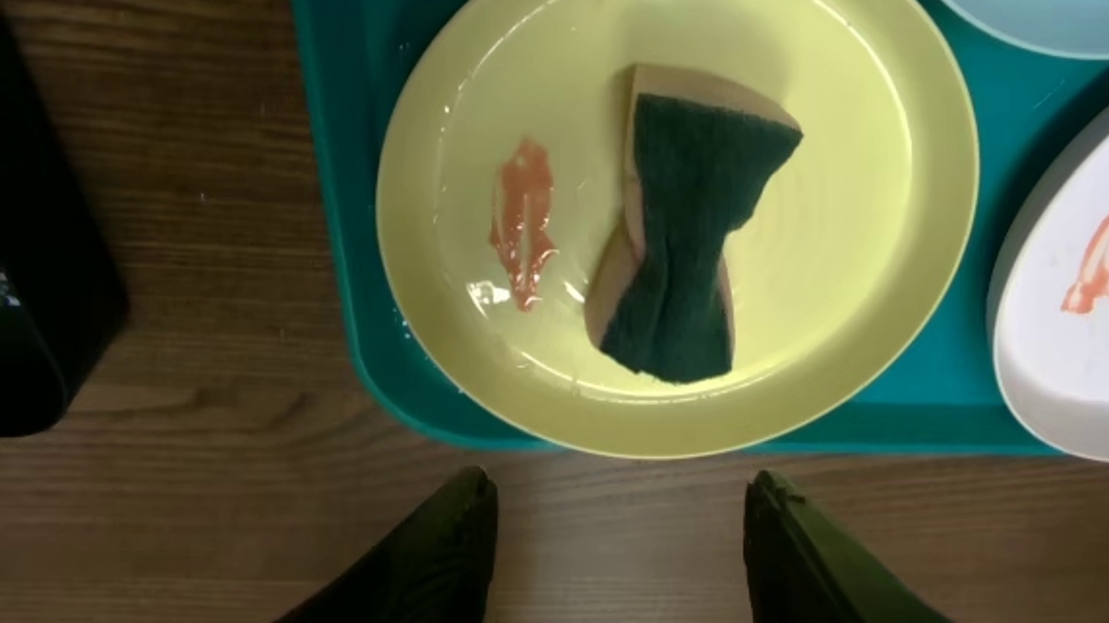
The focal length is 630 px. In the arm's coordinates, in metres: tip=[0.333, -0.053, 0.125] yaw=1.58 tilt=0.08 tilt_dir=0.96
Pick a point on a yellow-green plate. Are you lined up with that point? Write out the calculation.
Yellow-green plate: pixel (850, 178)
Where the gripper would land: (595, 190)
Error right in the picture ≈ 0.086 m
Error up in the picture ≈ 0.003 m
Picture right, in the arm's axes = (cos(yaw), sin(yaw)) = (cos(1.58), sin(1.58)) = (-0.009, 1.000)
Picture up, in the arm's axes = (-sin(yaw), cos(yaw)) = (-1.000, -0.009)
Move = error right · picture right + error up · picture up = 0.086 · (-0.009, 1.000) + 0.003 · (-1.000, -0.009) = (-0.004, 0.086) m
Target = tip + move = (0.333, -0.053) + (-0.004, 0.086) = (0.329, 0.033) m
Distance to move = √((-0.004)² + 0.086²) = 0.086 m
Lined up (within 0.02 m)? 0.086 ≥ 0.02, so no
